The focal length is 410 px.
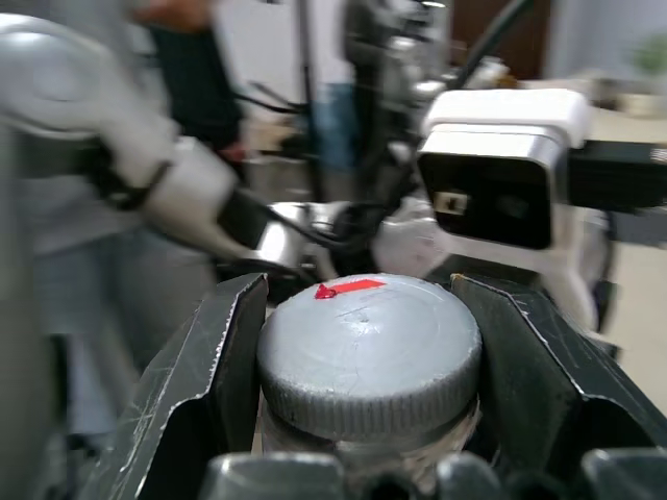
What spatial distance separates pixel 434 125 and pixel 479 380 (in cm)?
8.1

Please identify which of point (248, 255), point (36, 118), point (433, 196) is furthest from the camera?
point (248, 255)

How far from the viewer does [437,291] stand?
0.299 feet

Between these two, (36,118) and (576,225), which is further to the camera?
(36,118)

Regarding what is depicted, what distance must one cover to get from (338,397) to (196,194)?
0.741ft

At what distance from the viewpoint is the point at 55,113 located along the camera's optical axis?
0.668 feet

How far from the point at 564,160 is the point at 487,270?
4.9 centimetres

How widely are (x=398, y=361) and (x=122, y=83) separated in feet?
0.760

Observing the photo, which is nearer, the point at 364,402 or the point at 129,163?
the point at 364,402

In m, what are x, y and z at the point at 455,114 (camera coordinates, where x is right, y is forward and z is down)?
(0.039, 0.125, -0.041)

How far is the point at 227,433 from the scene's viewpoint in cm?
6.3

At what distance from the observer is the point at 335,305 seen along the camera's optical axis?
92 mm

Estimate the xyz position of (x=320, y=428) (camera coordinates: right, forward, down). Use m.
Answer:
(-0.001, 0.068, 0.030)

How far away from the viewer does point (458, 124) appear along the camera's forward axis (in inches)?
4.90

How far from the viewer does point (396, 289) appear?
0.094 metres

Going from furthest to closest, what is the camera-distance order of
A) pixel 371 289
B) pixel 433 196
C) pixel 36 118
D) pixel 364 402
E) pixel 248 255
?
1. pixel 248 255
2. pixel 36 118
3. pixel 433 196
4. pixel 371 289
5. pixel 364 402

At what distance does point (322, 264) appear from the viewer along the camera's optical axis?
291mm

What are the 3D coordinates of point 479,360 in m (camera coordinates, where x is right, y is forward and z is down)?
(0.028, 0.076, 0.021)

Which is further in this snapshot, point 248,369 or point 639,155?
point 639,155

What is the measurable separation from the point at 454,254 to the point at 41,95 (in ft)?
0.679

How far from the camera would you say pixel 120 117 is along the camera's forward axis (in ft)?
0.745

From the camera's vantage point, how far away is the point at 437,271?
157 mm

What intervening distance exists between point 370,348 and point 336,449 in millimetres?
19
